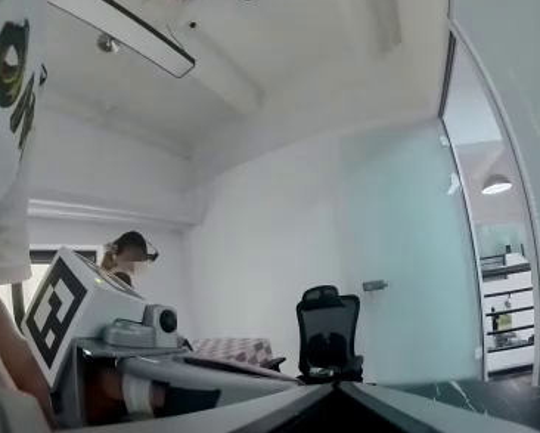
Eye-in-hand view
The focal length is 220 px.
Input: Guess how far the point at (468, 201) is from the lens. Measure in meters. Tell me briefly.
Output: Somewhere near 1.29 m.
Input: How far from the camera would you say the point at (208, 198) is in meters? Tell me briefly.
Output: I'd say 2.98 m.
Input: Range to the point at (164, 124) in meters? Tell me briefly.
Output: Maybe 3.18 m.
